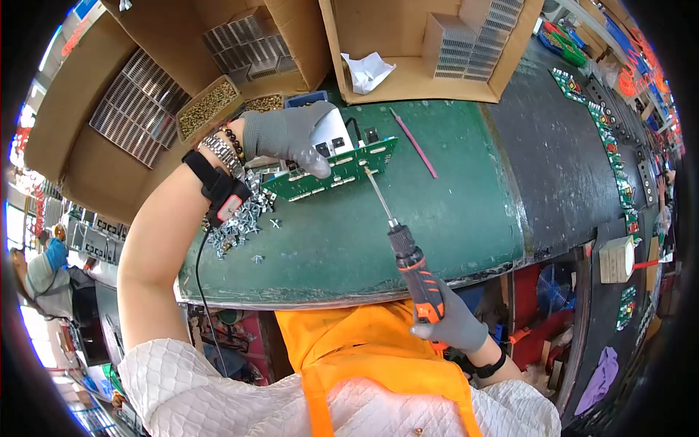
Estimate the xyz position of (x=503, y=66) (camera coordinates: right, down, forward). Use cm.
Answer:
(38.3, -36.0, 37.0)

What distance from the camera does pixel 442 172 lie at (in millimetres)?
418

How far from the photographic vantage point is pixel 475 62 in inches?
15.53

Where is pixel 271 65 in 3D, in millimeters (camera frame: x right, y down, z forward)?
(-220, -408, 503)

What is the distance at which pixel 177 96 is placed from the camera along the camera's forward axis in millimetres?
470

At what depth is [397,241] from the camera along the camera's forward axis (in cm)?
28.6

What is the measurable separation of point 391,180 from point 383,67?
0.300 m

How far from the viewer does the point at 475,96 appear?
45.4 centimetres

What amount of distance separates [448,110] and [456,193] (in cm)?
20.7

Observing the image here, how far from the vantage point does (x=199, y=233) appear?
1.414 feet

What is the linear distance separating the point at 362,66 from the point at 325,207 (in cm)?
38.0

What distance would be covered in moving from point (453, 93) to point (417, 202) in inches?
12.13

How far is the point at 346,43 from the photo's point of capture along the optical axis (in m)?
0.464

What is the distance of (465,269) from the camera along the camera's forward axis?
0.373 meters

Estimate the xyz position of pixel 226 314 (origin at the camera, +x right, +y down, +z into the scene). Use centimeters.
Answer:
(-40.3, 33.9, 59.1)

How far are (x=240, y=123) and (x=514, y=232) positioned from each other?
51.2cm

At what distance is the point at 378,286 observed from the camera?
38.1 cm

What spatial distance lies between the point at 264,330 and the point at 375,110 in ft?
2.815
